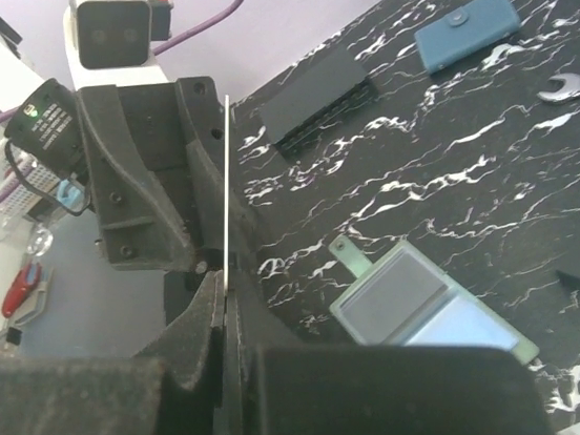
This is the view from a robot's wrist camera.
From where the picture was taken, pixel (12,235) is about 955 millimeters away.
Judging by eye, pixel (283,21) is 785 millimeters from the camera.
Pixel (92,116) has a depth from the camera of 225 millimeters.
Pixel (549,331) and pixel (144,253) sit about 311 millimeters from each other.
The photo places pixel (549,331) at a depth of 368 millimeters.
